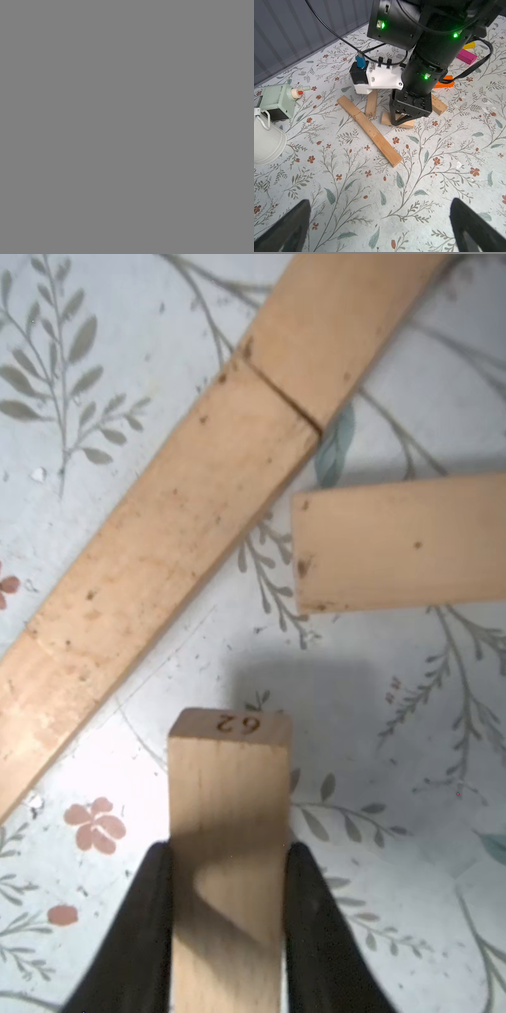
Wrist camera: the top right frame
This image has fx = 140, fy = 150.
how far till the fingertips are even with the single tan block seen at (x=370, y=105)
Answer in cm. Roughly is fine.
29 centimetres
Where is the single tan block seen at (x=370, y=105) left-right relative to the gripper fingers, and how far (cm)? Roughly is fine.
left 2 centimetres
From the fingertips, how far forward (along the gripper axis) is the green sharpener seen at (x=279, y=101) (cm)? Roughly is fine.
27 centimetres
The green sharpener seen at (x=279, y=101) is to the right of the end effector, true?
no
